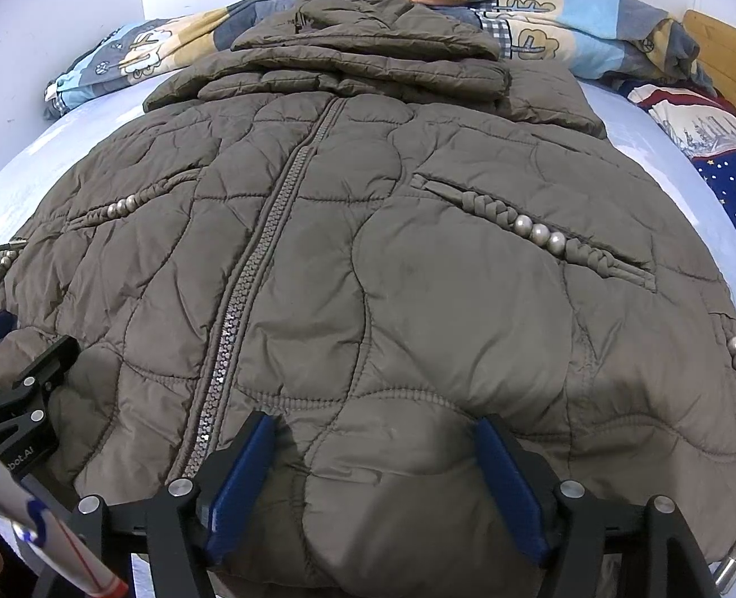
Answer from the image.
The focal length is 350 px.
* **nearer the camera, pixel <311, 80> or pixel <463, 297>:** pixel <463, 297>
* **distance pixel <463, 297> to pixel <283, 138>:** 161 millimetres
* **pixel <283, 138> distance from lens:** 206 millimetres
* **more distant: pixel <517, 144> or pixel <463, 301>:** pixel <517, 144>
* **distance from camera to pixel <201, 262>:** 141 millimetres
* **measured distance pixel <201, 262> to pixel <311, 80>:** 218 millimetres
